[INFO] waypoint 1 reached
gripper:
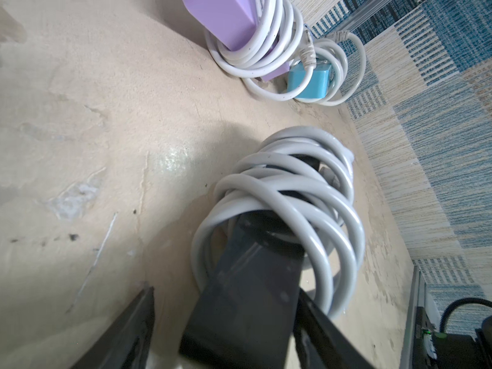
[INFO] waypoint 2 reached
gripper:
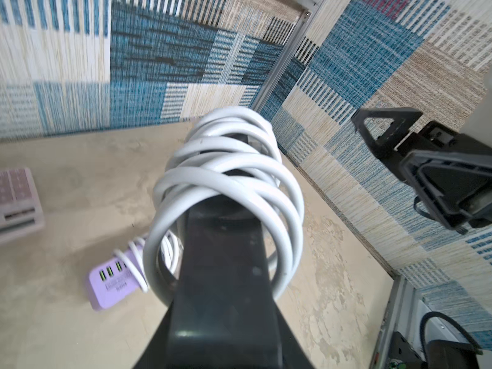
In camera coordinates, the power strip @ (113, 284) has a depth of 245 mm.
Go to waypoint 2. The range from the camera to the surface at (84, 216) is 325 mm.
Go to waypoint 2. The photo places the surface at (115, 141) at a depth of 436 mm.
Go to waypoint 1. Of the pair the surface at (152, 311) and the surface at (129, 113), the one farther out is the surface at (129, 113).
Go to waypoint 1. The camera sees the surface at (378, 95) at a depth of 687 mm.
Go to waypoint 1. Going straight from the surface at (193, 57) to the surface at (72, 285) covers 170 mm.
